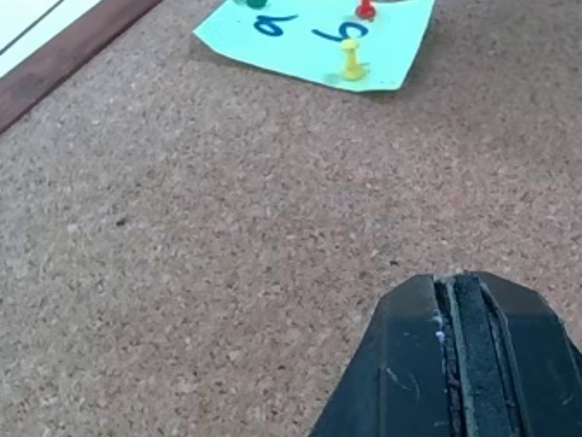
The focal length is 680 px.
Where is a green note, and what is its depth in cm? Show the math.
Pixel: (292, 35)
Edges: (199, 26), (420, 44)
Size in pixels = sqrt((420 - 199)^2 + (44 - 26)^2) = 222 px
Actual size ≈ 8.0 cm
Distance from the camera = focal length * actual size / size in pixels = 680 * 8.0 / 222 = 24.5 cm
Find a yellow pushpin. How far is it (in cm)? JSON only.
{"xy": [353, 69], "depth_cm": 23.5}
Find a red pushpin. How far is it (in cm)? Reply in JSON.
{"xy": [365, 12], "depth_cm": 25.7}
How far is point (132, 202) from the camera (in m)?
0.199
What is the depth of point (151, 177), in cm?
20.6
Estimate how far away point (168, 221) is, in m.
0.195
